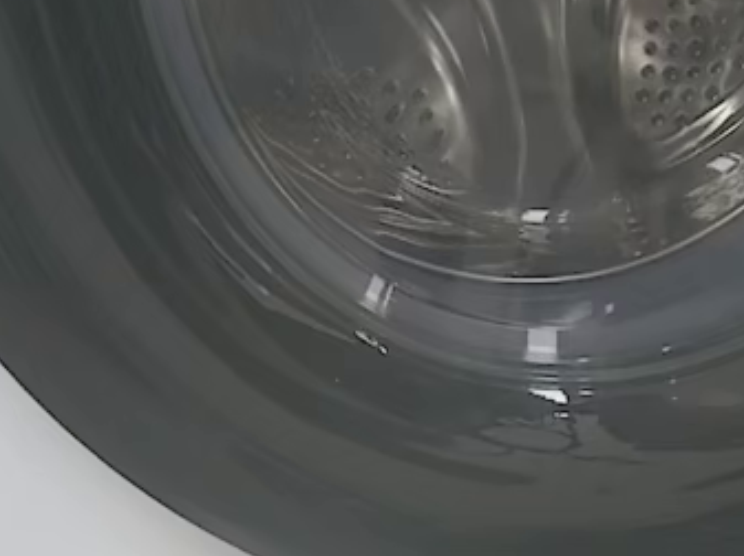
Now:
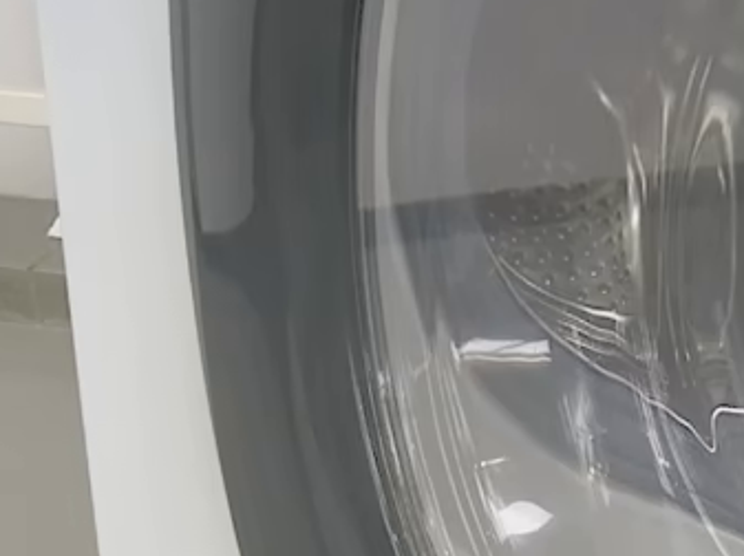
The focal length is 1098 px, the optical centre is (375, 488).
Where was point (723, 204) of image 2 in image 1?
[499, 68]
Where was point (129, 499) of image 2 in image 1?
out of view
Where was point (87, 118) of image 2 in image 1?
out of view
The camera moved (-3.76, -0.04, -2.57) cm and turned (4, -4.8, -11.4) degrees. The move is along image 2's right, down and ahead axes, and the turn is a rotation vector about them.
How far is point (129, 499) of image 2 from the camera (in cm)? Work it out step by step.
Same point in image 1: out of view, so can't triangulate
Depth by eye ≈ 48.1 cm
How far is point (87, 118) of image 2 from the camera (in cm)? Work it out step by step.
Same point in image 1: out of view, so can't triangulate
Depth by eye ≈ 40.6 cm
